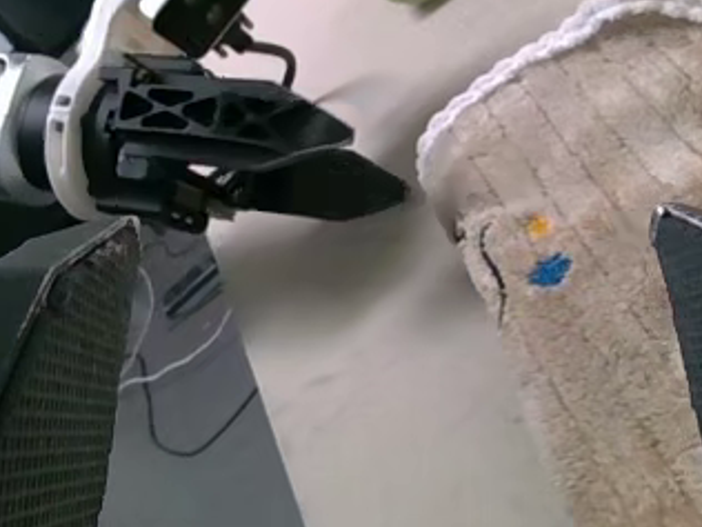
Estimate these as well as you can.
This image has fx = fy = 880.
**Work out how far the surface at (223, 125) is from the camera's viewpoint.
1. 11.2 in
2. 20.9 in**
1

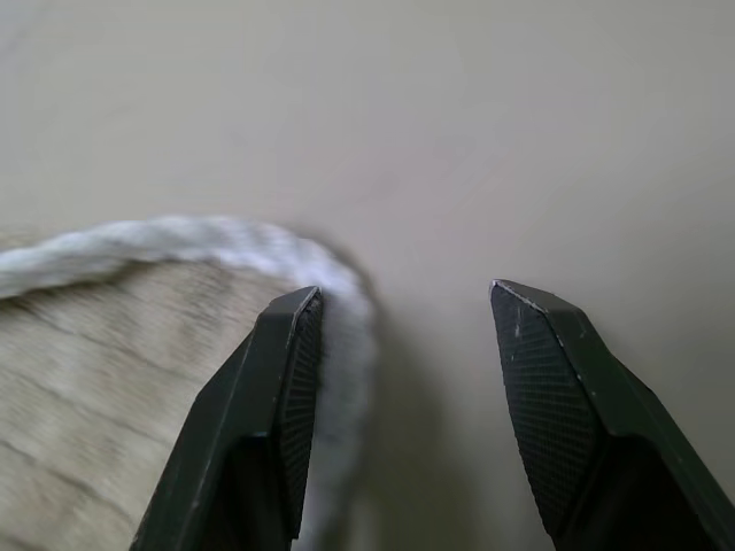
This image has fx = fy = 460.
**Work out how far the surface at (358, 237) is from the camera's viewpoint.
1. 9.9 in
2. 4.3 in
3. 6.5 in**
2

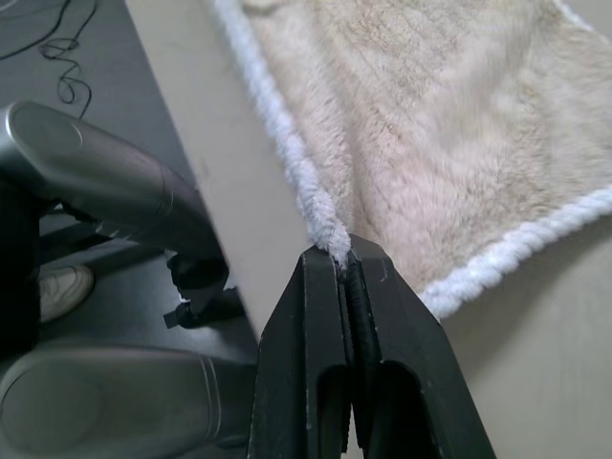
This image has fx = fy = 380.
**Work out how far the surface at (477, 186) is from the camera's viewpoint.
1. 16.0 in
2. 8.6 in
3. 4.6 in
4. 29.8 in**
3

